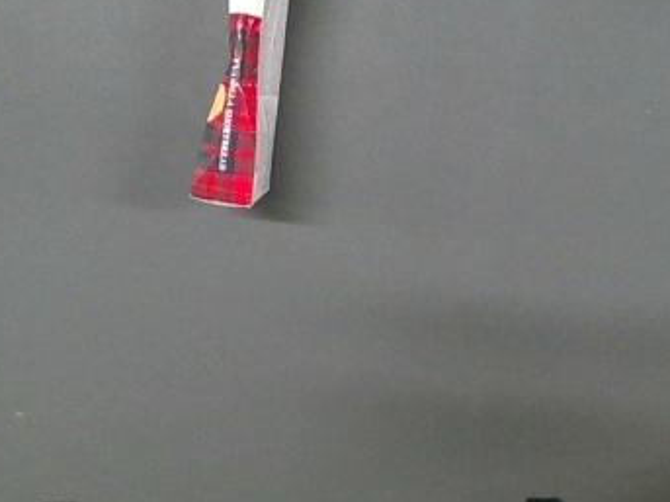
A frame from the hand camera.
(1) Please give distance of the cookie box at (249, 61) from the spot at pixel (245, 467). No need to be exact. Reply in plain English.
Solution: approx 13 inches
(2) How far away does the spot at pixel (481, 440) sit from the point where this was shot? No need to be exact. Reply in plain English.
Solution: Estimated at 24 inches.
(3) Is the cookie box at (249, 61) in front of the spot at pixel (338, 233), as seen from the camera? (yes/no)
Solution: yes
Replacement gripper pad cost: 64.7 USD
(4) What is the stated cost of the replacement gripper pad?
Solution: The replacement gripper pad costs 64.7 USD.
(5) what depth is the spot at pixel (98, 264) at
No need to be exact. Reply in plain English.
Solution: Around 24 inches.
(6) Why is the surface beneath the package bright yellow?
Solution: The surface is grey, not yellow.
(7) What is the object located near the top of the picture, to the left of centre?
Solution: It is a cookie package, apparently of shortbread.
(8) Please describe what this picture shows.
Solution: The picture shows a red plaid package with a pale grey side near the top of an otherwise largely empty, plain grey surface.
